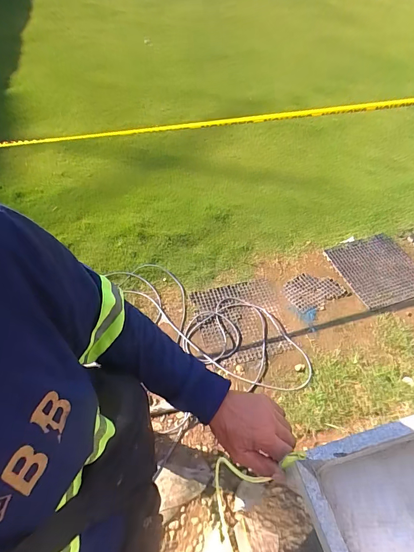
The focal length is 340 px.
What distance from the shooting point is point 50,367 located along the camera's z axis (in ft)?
0.883

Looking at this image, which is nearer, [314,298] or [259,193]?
[314,298]

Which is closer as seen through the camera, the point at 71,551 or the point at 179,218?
the point at 71,551

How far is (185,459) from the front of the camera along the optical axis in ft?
4.324

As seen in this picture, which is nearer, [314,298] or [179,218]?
[314,298]

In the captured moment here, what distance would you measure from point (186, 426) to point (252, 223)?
4.447ft

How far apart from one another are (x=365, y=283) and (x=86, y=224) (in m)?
1.789

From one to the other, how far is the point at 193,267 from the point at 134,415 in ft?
5.423

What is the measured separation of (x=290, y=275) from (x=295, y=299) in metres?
0.163

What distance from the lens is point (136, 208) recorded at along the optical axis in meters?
2.379

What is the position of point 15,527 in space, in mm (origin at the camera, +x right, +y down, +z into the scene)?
(-133, 175, 234)

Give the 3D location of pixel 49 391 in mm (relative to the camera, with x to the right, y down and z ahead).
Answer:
(-121, 89, 257)

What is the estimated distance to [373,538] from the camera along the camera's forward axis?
1.326ft

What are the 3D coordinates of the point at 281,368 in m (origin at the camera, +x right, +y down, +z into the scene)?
(0.365, 0.452, 1.641)

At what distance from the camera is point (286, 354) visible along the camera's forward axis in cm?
168.5

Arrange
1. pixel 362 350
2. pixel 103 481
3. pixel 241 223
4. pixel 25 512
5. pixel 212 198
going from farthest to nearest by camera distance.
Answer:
pixel 212 198, pixel 241 223, pixel 362 350, pixel 103 481, pixel 25 512

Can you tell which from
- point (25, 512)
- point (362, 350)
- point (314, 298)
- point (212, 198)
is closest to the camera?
point (25, 512)

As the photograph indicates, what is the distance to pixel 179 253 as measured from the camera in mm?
2104

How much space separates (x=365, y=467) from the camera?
18.09 inches

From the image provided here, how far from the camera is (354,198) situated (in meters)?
2.538

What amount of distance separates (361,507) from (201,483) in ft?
3.239

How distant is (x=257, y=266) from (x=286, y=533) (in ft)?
4.306

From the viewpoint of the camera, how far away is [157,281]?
198.2 cm
